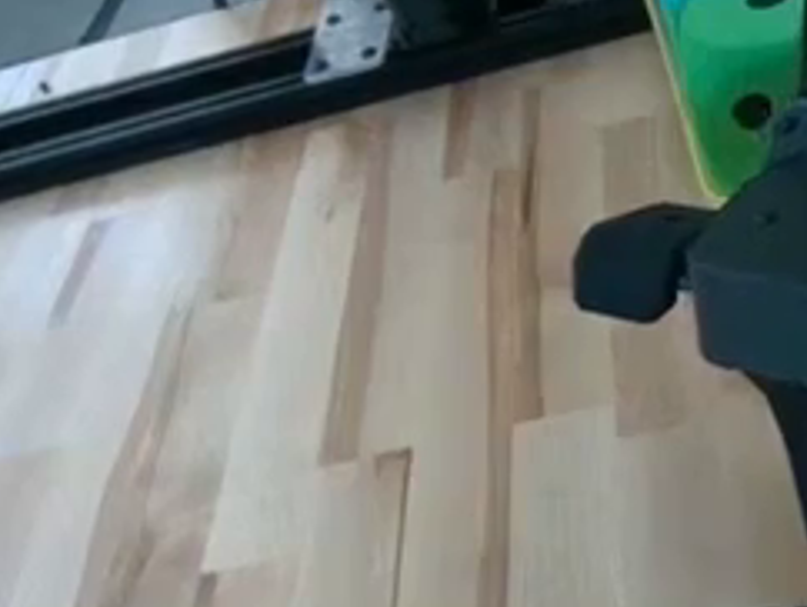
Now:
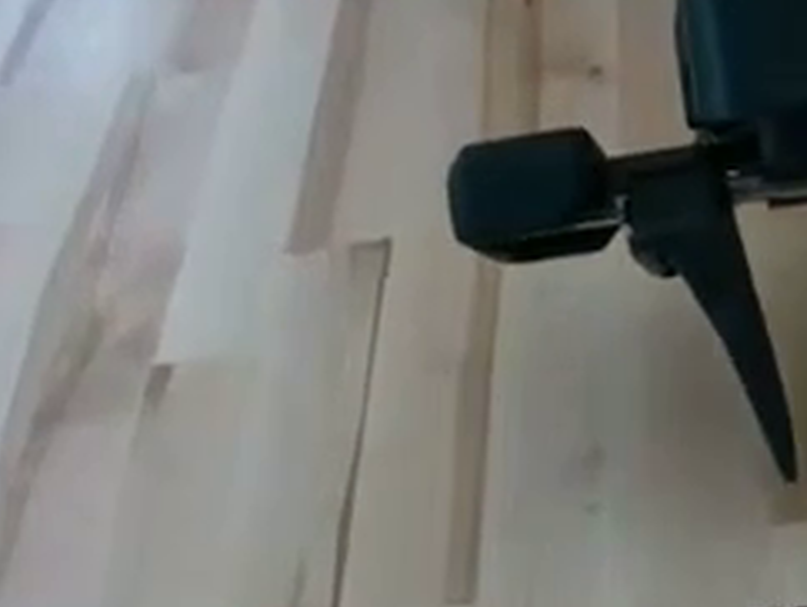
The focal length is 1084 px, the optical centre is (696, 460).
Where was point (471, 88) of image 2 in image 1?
[478, 304]
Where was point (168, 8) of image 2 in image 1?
[204, 242]
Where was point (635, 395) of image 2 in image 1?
[637, 584]
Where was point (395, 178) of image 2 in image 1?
[412, 388]
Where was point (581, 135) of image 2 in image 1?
moved
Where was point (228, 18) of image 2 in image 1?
[258, 249]
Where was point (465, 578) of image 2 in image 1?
out of view
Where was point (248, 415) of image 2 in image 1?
out of view
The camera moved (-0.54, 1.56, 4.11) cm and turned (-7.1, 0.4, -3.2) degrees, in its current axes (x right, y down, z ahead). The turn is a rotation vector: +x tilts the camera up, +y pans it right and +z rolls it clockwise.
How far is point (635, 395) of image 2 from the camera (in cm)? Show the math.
Same point in image 1: (637, 584)
Lens distortion: small
Corrected for the turn = (637, 584) rotated by (7.1, -0.4, 3.2) degrees = (627, 446)
Disparity in y = 446 - 395 = 51 px
Pixels from centre = 446 - 460 = -14 px
Depth = (focal length × move down - pixels from centre × move ahead) / disparity = (1084 × 1.56 - (-14) × 4.11) / 51 = (1691.04 - (-57.54)) / 51 = 1748.58 / 51 = 34.3 cm
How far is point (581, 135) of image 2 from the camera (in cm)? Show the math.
Same point in image 1: it moved, so can't triangulate
Depth ≈ 28.1 cm
